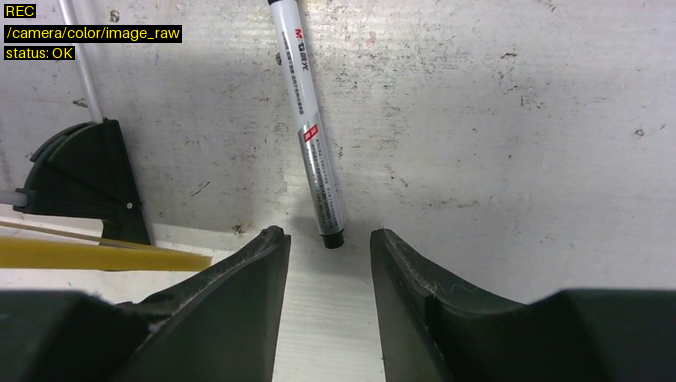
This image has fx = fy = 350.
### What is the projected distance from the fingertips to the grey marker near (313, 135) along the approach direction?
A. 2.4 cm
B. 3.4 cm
A

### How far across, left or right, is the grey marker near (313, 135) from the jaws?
0.6 cm left.

